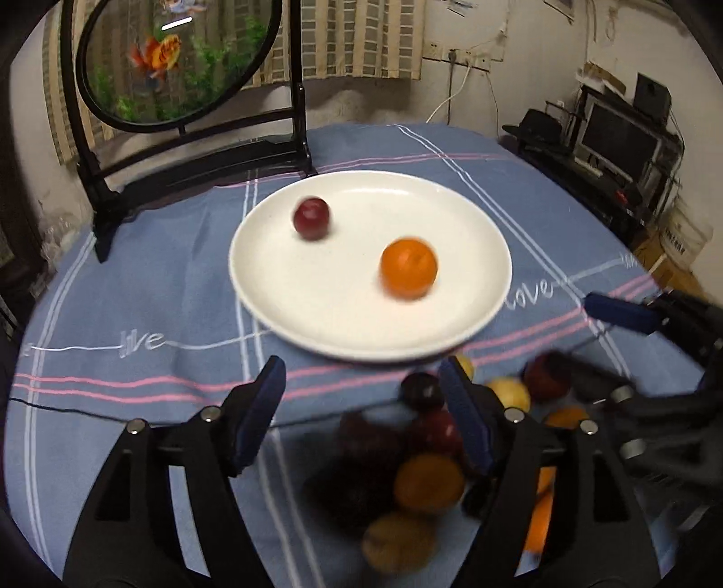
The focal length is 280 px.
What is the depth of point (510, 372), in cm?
18.4
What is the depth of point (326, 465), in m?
0.14
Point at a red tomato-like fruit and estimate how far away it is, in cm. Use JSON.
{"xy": [312, 215], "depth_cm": 25.1}
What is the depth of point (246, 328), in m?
0.20
